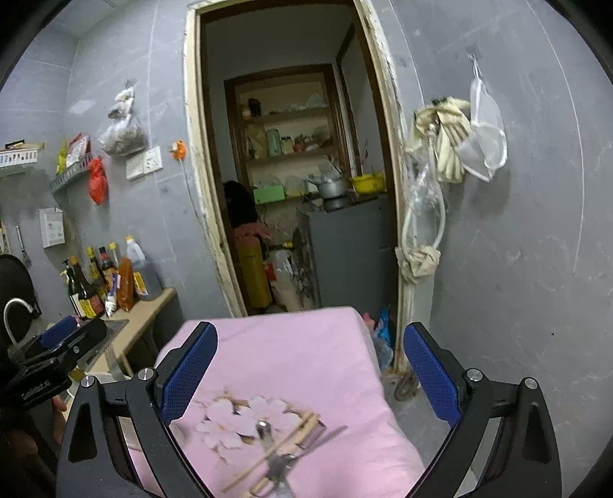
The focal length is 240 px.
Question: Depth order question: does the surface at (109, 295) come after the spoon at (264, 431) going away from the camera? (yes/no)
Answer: Yes.

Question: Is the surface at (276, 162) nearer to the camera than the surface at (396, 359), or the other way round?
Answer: The surface at (396, 359).

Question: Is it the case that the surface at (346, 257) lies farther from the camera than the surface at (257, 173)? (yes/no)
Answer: No.

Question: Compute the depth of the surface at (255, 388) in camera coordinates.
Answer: 364 millimetres.

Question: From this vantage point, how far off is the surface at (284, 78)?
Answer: 1628 millimetres.

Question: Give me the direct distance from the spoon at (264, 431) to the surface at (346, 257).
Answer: 1031 millimetres.

